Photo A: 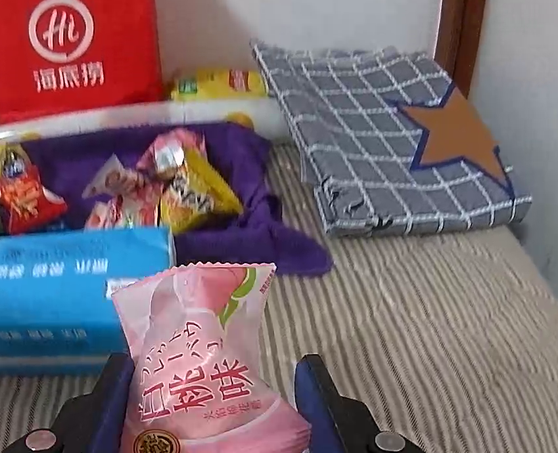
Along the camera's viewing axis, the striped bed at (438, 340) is 11.0 inches out.
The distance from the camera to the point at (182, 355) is 4.0 inches.
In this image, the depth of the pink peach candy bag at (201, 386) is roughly 3.7 inches.
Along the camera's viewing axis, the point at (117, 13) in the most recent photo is 15.5 inches out.
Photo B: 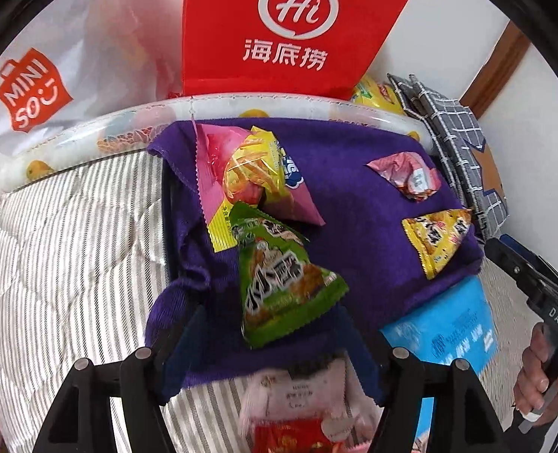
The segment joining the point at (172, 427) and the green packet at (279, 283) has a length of 5.1 inches.
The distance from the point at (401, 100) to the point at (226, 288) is 17.0 inches.
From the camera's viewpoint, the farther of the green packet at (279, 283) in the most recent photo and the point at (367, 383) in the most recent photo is the green packet at (279, 283) in the most recent photo.
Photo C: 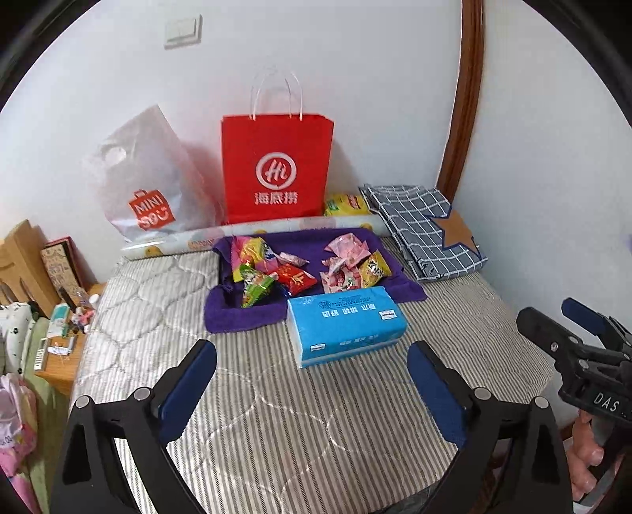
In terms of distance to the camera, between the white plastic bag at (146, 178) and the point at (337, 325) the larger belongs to the white plastic bag at (146, 178).
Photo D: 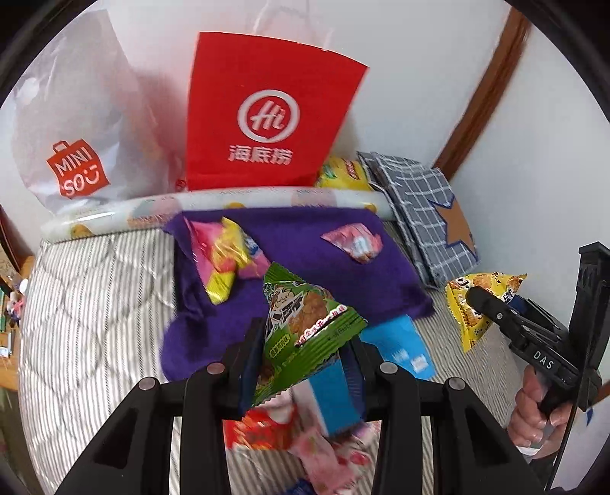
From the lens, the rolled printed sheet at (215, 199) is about 11.9 inches away.
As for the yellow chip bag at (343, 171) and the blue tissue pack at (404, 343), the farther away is the yellow chip bag.
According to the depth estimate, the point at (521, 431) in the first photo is 8.7 inches from the camera.
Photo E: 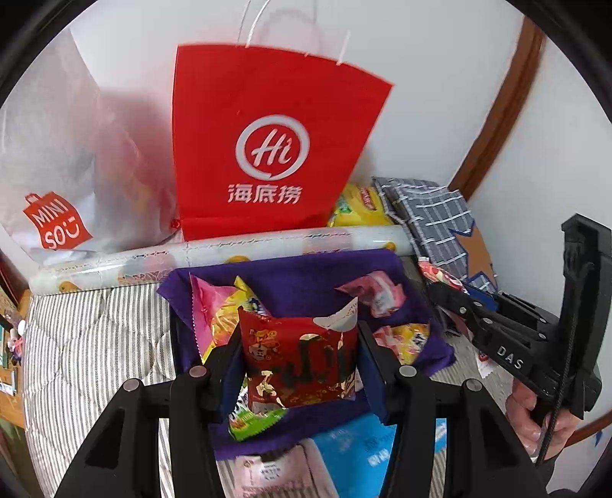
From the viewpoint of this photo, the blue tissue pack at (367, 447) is 6.1 inches away.
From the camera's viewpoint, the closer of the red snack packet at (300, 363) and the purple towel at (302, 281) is the red snack packet.
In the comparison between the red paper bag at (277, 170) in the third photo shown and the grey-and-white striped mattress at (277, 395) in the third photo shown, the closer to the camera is the grey-and-white striped mattress.
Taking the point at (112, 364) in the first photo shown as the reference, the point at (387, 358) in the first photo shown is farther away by 6.6 inches.
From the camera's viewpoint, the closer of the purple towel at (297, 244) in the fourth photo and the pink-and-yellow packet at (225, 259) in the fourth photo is the pink-and-yellow packet.
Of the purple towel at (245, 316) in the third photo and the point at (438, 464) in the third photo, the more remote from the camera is the purple towel at (245, 316) in the third photo.
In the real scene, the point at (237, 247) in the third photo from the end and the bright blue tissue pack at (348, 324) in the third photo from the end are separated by 10.2 inches, point to point.
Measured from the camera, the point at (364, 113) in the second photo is 9.9 inches away.
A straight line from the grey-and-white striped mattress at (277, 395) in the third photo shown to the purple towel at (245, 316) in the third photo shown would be 4.9 inches long.
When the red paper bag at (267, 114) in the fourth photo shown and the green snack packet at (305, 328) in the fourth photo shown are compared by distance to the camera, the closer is the green snack packet.
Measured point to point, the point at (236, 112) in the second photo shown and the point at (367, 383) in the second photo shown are 9.0 inches apart.
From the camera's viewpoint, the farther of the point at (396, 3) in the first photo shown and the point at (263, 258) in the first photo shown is the point at (396, 3) in the first photo shown.
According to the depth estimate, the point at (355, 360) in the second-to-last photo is 3.1 inches from the camera.
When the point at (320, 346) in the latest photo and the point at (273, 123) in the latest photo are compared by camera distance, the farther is the point at (273, 123) in the latest photo.
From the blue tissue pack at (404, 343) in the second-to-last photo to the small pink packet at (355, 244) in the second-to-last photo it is 6.1 inches.
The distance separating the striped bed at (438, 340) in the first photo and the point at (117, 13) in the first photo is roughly 18.1 inches.
